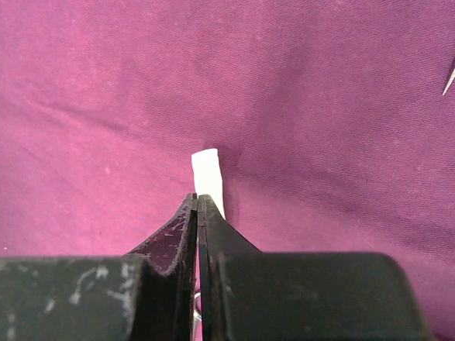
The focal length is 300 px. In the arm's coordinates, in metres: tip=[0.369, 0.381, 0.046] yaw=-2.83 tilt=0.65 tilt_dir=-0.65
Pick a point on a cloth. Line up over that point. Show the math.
Cloth: pixel (308, 85)
Where the gripper would land: (215, 182)
Offset right in the image ~ 0.043 m
Offset up in the image ~ 0.055 m
Image right, in the arm's axes = (cos(yaw), sin(yaw)) = (cos(-2.83), sin(-2.83)) = (-0.952, -0.307)
Image up, in the arm's axes = (-sin(yaw), cos(yaw)) = (0.307, -0.952)
Move = offset right * image right + offset up * image up = 0.043 * (-0.952, -0.307) + 0.055 * (0.307, -0.952) = (-0.024, -0.066) m
New position = tip + move = (0.369, 0.381) + (-0.024, -0.066) = (0.345, 0.315) m
Distance to move = sqrt((-0.024)**2 + (-0.066)**2) = 0.070 m
Lined up already (within 0.02 m)? 0.070 >= 0.02, so no
